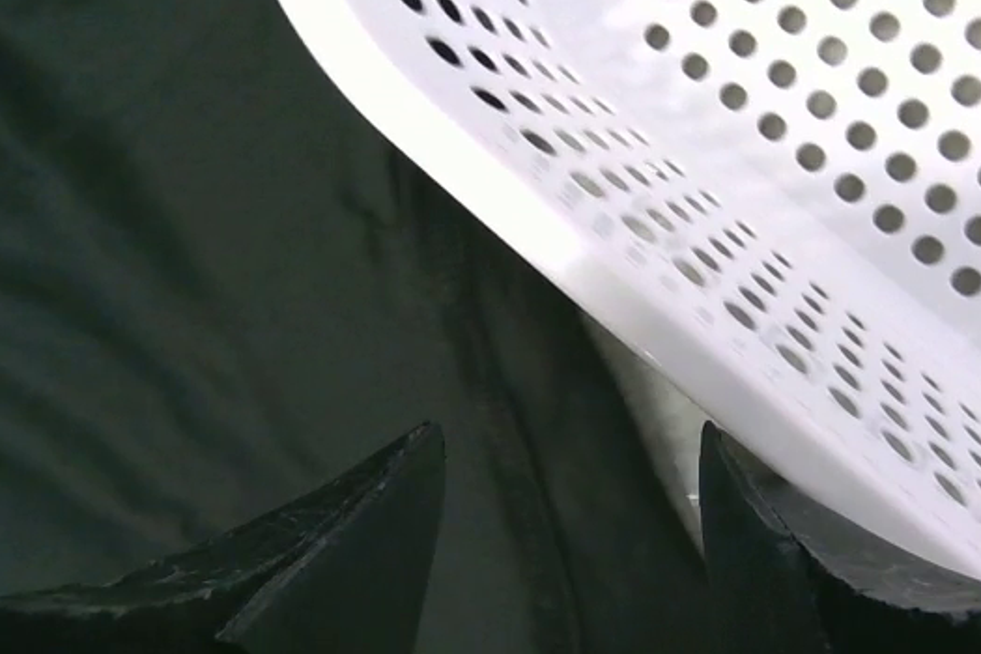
Aligning the TCP with the black cloth seen at (232, 294) requires a shift to the left.
In the pointing direction, the distance still to close between the jaws and the black cloth seen at (232, 294) is 3.1 inches.
